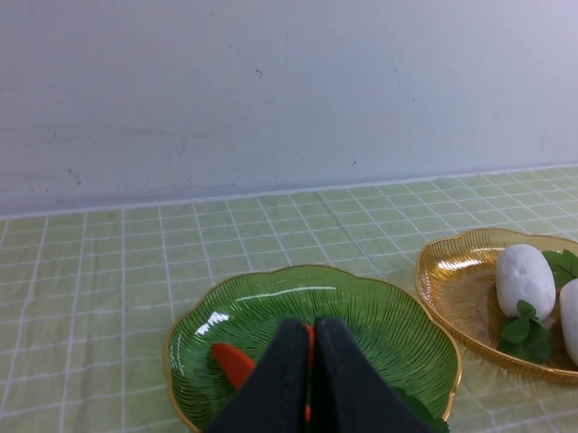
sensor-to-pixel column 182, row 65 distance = 72.0cm
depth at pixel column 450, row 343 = 46.7cm
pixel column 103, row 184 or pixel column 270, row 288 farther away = Pixel column 103, row 184
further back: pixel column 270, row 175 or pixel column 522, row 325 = Pixel column 270, row 175
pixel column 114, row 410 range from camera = 44.7cm
